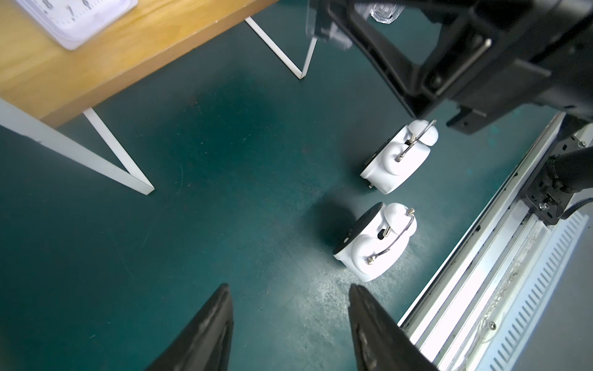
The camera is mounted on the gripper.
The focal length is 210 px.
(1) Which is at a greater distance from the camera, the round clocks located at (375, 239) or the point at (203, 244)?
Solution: The point at (203, 244) is further away.
